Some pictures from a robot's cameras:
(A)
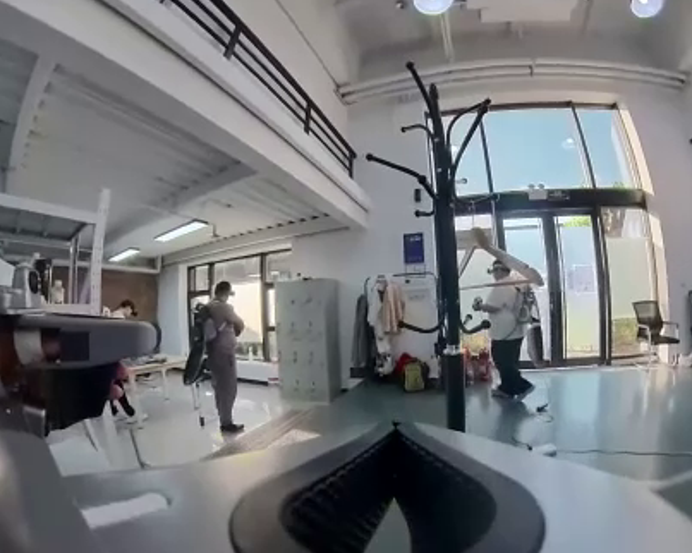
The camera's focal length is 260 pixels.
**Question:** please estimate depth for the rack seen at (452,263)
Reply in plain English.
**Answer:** The rack seen at (452,263) sits 0.62 m from the camera.

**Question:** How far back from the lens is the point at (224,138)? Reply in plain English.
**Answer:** The point at (224,138) sits 1.85 m from the camera.

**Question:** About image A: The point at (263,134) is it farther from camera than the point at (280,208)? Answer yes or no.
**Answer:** no

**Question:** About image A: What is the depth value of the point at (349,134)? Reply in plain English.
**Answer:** The camera is separated from the point at (349,134) by 4.49 m.

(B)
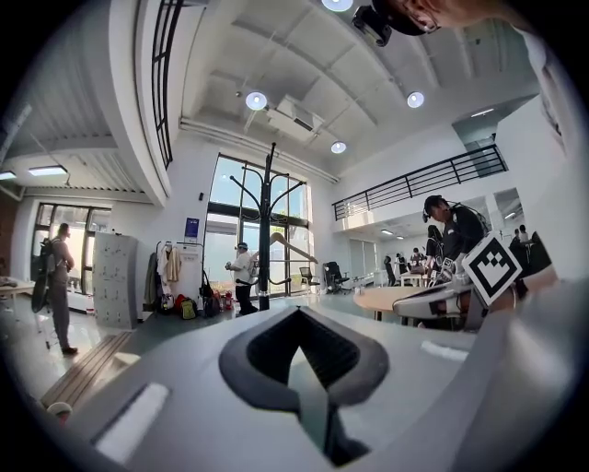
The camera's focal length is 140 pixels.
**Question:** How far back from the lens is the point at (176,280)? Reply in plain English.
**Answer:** The picture puts the point at (176,280) at a depth of 2.28 m.

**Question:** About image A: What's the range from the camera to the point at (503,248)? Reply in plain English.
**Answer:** The distance from the camera to the point at (503,248) is 3.43 m.

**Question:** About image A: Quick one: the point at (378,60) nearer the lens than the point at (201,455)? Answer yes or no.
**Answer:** no

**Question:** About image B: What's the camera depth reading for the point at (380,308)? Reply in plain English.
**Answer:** The point at (380,308) sits 0.92 m from the camera.

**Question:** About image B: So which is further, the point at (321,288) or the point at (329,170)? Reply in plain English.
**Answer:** Of the point at (321,288) and the point at (329,170), the one with the larger depth is the point at (329,170).

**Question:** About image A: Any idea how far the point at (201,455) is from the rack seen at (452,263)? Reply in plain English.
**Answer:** Straight-line distance, the point at (201,455) to the rack seen at (452,263): 2.92 m.

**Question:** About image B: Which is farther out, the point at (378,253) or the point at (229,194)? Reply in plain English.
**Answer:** Of the point at (378,253) and the point at (229,194), the one sitting further away is the point at (378,253).

